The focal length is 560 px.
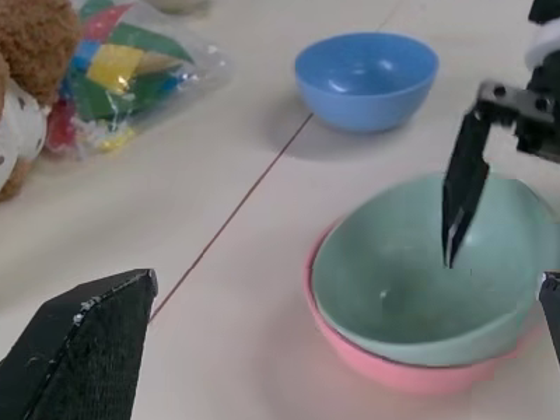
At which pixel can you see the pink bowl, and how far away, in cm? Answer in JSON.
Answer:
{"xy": [405, 371], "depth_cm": 23.7}

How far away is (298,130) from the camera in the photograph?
19.29 inches

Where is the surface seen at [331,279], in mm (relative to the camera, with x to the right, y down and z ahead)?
(27, 37, 287)

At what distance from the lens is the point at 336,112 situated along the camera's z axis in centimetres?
45.0

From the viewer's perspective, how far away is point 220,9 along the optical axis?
0.709 m

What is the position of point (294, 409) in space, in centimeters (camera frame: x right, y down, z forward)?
(0.8, 10.3, 27.7)

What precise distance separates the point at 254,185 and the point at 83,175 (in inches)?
5.62

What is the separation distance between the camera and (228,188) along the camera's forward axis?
435mm

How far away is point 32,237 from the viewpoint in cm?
40.5

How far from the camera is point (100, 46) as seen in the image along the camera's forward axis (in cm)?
50.5

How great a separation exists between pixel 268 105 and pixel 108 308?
457 mm

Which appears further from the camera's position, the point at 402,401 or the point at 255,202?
the point at 255,202

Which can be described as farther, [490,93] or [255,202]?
[255,202]

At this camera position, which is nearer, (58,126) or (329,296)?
(329,296)

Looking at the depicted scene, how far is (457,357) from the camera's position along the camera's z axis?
0.229 m

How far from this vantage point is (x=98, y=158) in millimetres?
474

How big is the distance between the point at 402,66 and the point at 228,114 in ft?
0.535

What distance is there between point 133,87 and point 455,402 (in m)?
0.377
